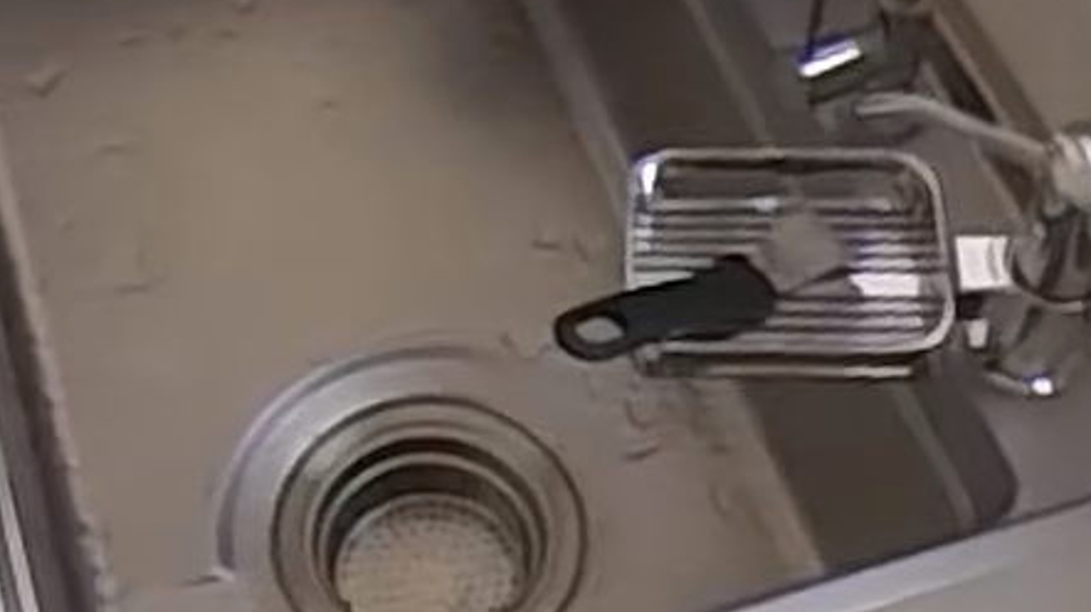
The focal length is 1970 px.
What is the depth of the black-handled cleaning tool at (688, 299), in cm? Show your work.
Edges: (566, 355), (837, 240)
Real size across the line of sight ≈ 10.7 cm
Size in pixels = √((837 - 566)² + (355 - 240)²) = 294 px
Depth = focal length × real size / size in pixels = 1970 × 10.7 / 294 = 71.7 cm
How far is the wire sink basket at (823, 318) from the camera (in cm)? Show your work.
Edges: (621, 264), (956, 264)
Real size across the line of sight ≈ 12.5 cm
Size in pixels = 956 - 621 = 335 px
Depth = focal length × real size / size in pixels = 1970 × 12.5 / 335 = 73.5 cm
